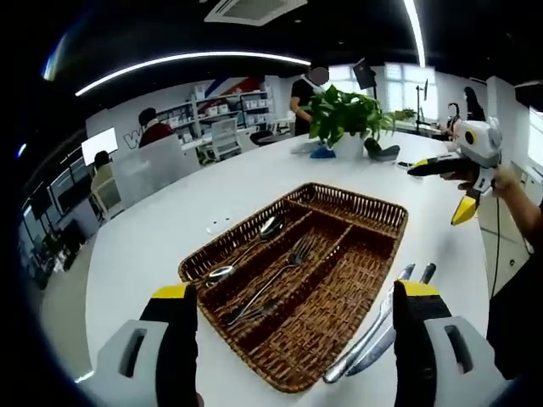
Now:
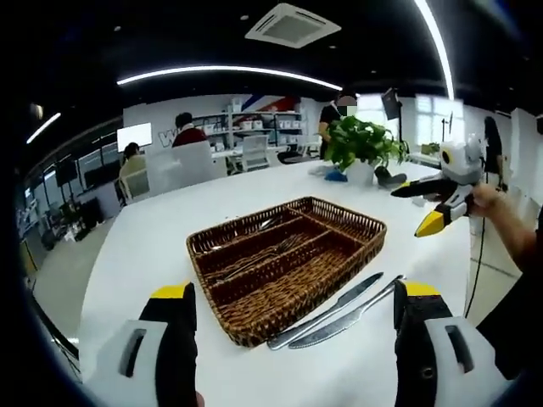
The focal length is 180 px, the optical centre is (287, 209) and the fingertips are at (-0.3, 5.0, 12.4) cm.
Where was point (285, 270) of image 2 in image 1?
[313, 285]
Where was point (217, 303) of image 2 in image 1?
[246, 350]
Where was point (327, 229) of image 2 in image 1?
[347, 224]
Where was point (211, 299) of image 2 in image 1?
[238, 349]
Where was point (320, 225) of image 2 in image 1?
[338, 219]
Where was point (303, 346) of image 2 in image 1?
[360, 369]
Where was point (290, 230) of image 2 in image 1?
[300, 229]
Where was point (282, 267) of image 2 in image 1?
[310, 283]
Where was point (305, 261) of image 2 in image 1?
[332, 267]
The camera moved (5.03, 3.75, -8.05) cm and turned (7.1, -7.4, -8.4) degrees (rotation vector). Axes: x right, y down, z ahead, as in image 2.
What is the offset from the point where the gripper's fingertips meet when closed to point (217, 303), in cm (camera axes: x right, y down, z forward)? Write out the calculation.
Same point in image 1: (246, 350)
Lens distortion: too large to triangulate
Estimated depth ~ 22.5 cm
Right of the camera ~ -10.4 cm
Down from the camera ~ 13.9 cm
From the fingertips = (right, down, depth) - fingertips = (-10.4, 13.9, 22.5) - (-0.3, 5.0, 12.4) = (-10.1, 8.9, 10.1) cm
Between the fingers? no
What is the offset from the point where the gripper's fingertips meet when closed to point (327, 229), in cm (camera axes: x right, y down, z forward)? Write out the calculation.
Same point in image 1: (347, 224)
Lens distortion: small
Corrected for the turn = (347, 224) rotated by (-7.1, 7.4, 8.4) degrees = (371, 259)
Parallax in x = 371 - 327 = 44 px
Pixels from centre = 371 - 287 = 84 px
Depth = (focal length * move right - pixels from centre * move ahead) / parallax = (180 * 5.03 - 84 * (-8.05)) / 44 = (905.4 - (-676.2)) / 44 = 1581.6 / 44 = 35.9 cm
Right of the camera = (x - centre x) * depth / focal length = (327 - 287) * 35.9 / 180 = 8.0 cm
Down from the camera = (y - centre y) * depth / focal length = (229 - 209) * 35.9 / 180 = 4.0 cm
From the fingertips = (right, down, depth) - fingertips = (8.0, 4.0, 35.9) - (-0.3, 5.0, 12.4) = (8.3, -1.0, 23.5) cm
Between the fingers? no
